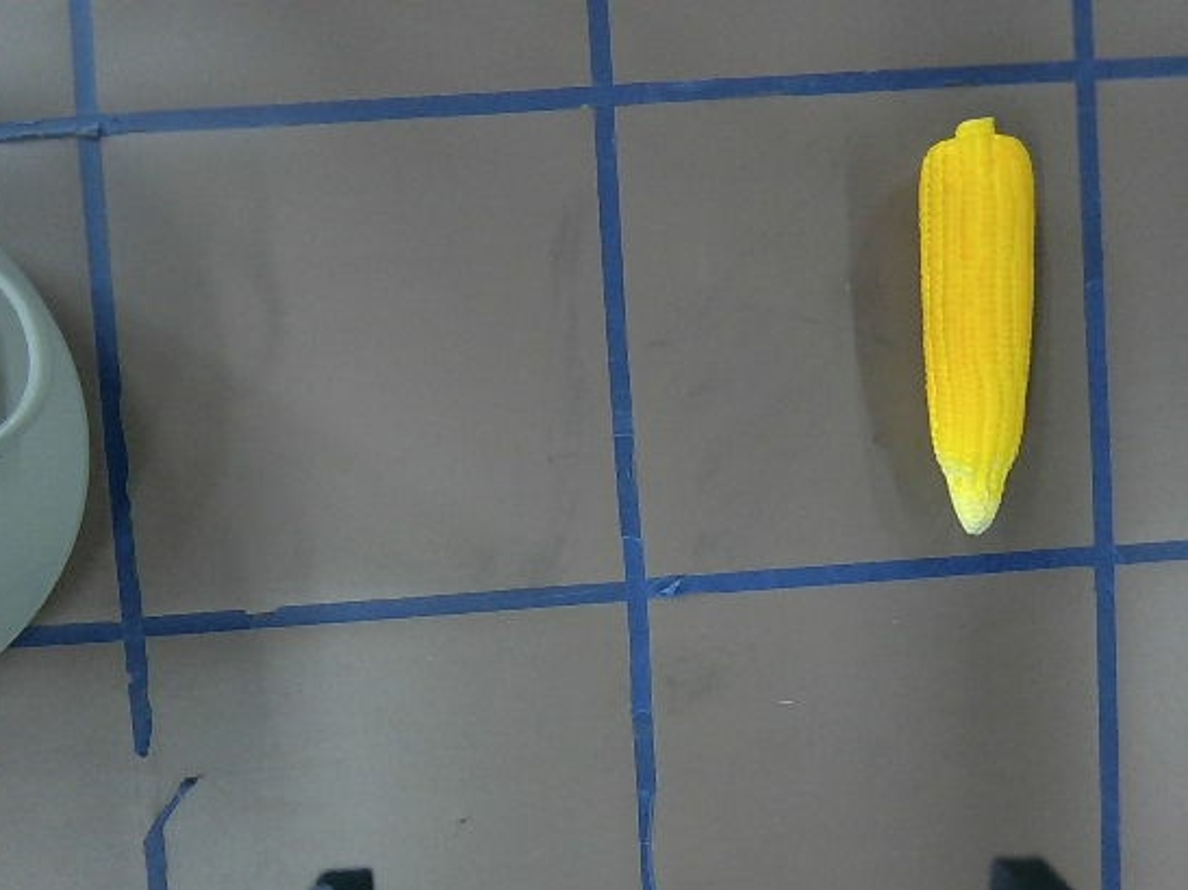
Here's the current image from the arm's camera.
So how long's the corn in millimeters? 188 millimeters
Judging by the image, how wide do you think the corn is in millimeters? 46 millimeters
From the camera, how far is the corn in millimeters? 444 millimeters
